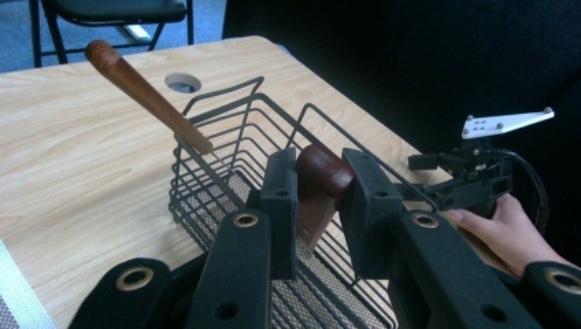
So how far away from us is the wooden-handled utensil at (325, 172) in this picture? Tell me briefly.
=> The distance from the camera to the wooden-handled utensil at (325, 172) is 9.1 cm.
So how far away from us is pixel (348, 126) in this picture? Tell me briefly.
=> The distance from the camera to pixel (348, 126) is 48.8 cm.
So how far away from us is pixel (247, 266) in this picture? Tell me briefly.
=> The distance from the camera to pixel (247, 266) is 5.6 cm.
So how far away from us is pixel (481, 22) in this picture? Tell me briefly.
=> The distance from the camera to pixel (481, 22) is 98.7 cm.
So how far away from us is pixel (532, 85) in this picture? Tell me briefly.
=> The distance from the camera to pixel (532, 85) is 95.0 cm.
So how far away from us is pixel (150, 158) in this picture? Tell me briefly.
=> The distance from the camera to pixel (150, 158) is 31.9 cm.
